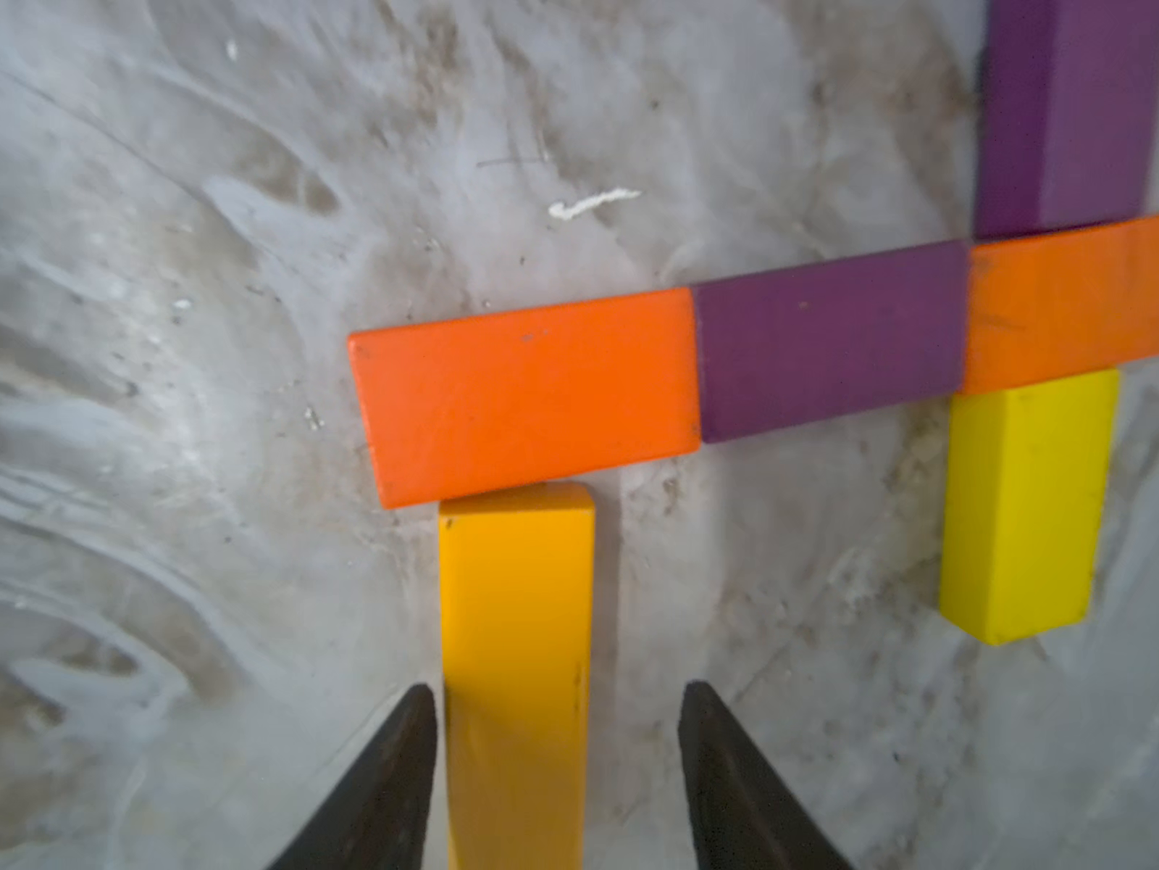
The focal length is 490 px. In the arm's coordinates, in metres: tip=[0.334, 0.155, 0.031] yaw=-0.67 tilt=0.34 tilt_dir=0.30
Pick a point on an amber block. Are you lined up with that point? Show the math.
Amber block: pixel (514, 639)
Going straight down, the gripper lands at: (560, 694)
Error right in the image ≈ -0.009 m
Error up in the image ≈ 0.012 m
Image right, in the arm's axes = (cos(yaw), sin(yaw)) = (cos(-0.67), sin(-0.67)) = (0.784, -0.621)
Image up, in the arm's axes = (-sin(yaw), cos(yaw)) = (0.621, 0.784)
Move = error right * image right + error up * image up = -0.009 * (0.784, -0.621) + 0.012 * (0.621, 0.784) = (0.000, 0.015) m
New position = tip + move = (0.334, 0.155) + (0.000, 0.015) = (0.334, 0.170) m
Length of the move = sqrt(0.000^2 + 0.015^2) = 0.015 m
Lined up (within 0.02 m)? 0.015 < 0.02, so yes
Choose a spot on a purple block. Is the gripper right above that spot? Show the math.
Purple block: pixel (1073, 104)
Going straight down, the gripper lands at: (560, 694)
Error right in the image ≈ 0.098 m
Error up in the image ≈ 0.108 m
Image right, in the arm's axes = (cos(yaw), sin(yaw)) = (cos(-0.67), sin(-0.67)) = (0.784, -0.621)
Image up, in the arm's axes = (-sin(yaw), cos(yaw)) = (0.621, 0.784)
Move = error right * image right + error up * image up = 0.098 * (0.784, -0.621) + 0.108 * (0.621, 0.784) = (0.144, 0.024) m
New position = tip + move = (0.334, 0.155) + (0.144, 0.024) = (0.478, 0.179) m
Length of the move = sqrt(0.144^2 + 0.024^2) = 0.146 m
Lined up (within 0.02 m)? 0.146 >= 0.02, so no
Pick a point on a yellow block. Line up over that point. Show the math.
Yellow block: pixel (1026, 504)
Going straight down, the gripper lands at: (560, 694)
Error right in the image ≈ 0.110 m
Error up in the image ≈ 0.032 m
Image right, in the arm's axes = (cos(yaw), sin(yaw)) = (cos(-0.67), sin(-0.67)) = (0.784, -0.621)
Image up, in the arm's axes = (-sin(yaw), cos(yaw)) = (0.621, 0.784)
Move = error right * image right + error up * image up = 0.110 * (0.784, -0.621) + 0.032 * (0.621, 0.784) = (0.106, -0.043) m
New position = tip + move = (0.334, 0.155) + (0.106, -0.043) = (0.440, 0.112) m
Length of the move = sqrt(0.106^2 + (-0.043)^2) = 0.114 m
Lined up to begin with (within 0.02 m)? 0.114 >= 0.02, so no
